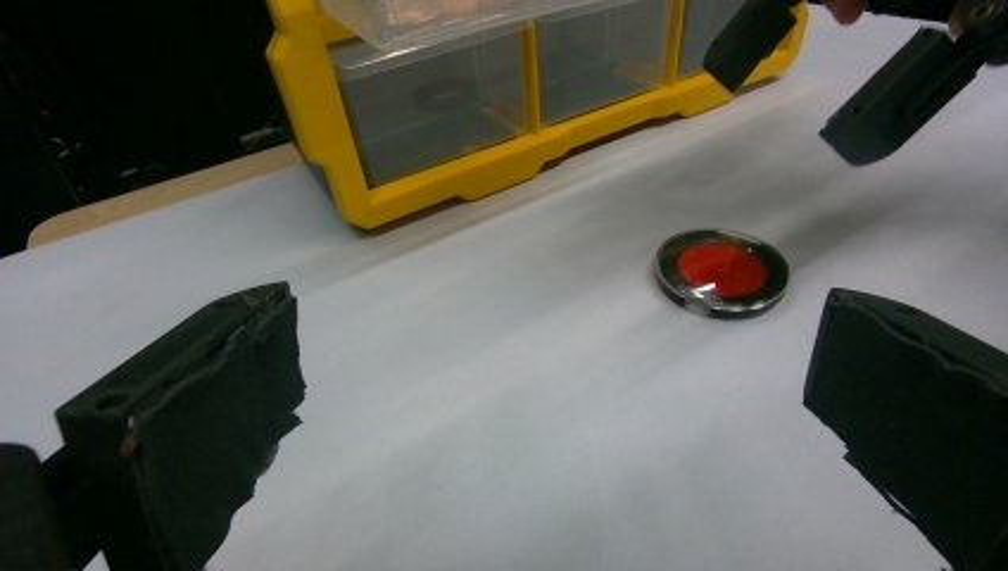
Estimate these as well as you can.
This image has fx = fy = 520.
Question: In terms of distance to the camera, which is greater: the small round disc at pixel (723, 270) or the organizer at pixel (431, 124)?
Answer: the organizer

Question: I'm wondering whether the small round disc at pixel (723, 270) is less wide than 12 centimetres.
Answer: yes

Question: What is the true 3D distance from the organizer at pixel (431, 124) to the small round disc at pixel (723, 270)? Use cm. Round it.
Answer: 18 centimetres

